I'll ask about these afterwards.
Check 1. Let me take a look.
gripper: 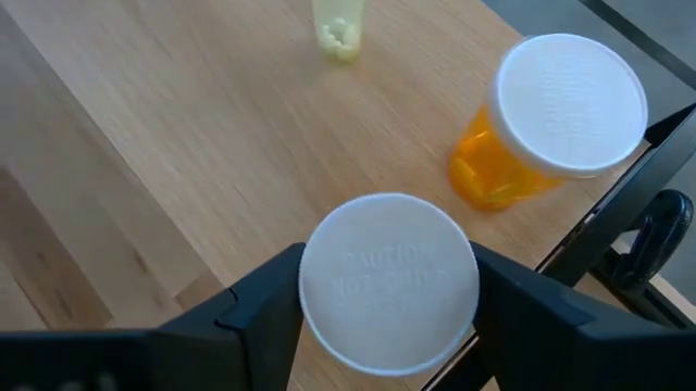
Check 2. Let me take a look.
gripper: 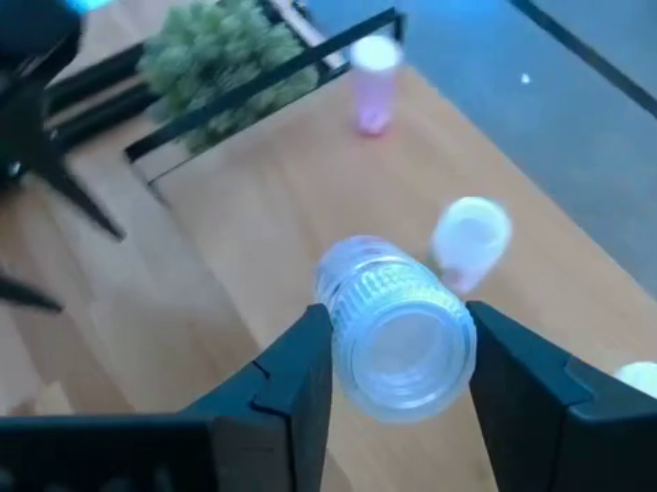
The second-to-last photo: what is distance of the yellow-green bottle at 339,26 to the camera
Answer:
166mm
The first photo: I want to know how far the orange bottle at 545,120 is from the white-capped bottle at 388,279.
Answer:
63mm
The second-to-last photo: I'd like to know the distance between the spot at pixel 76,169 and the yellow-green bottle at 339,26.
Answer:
288mm
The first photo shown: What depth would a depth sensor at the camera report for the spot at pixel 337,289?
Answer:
85mm
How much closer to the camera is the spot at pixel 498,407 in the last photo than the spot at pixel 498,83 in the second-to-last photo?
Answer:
23mm
